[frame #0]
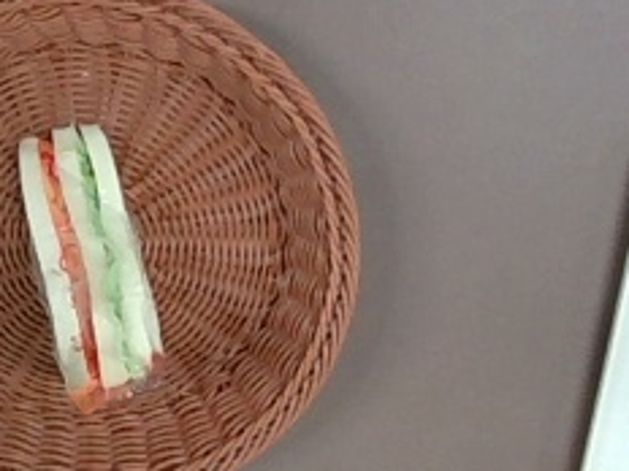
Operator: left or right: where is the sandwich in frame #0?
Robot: left
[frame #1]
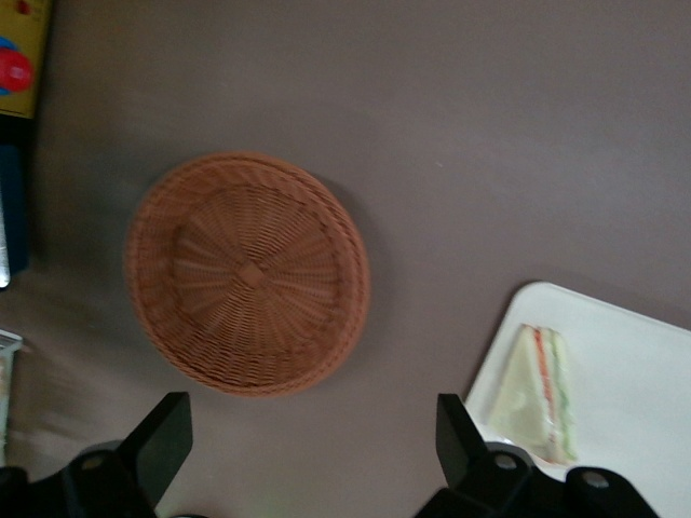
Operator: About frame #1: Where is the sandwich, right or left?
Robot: right
